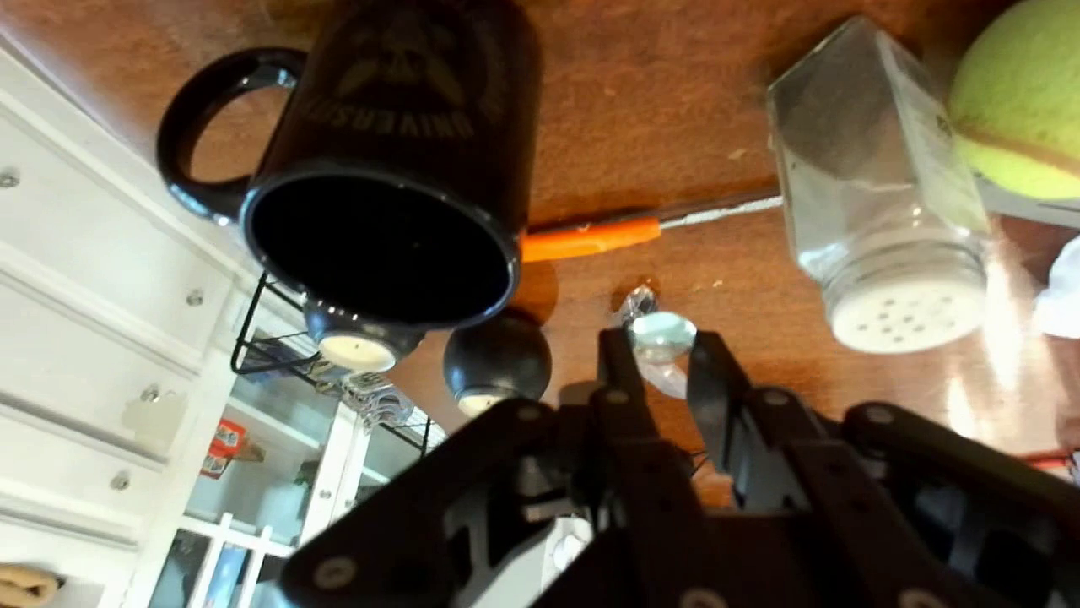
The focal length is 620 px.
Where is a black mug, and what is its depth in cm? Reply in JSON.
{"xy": [380, 205], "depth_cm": 21.3}
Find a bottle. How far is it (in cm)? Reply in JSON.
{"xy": [882, 203], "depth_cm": 17.2}
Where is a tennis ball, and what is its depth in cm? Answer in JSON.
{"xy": [1014, 95], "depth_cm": 17.7}
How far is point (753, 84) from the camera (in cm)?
23.3
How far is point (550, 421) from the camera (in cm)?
11.9
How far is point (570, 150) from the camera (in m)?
0.27
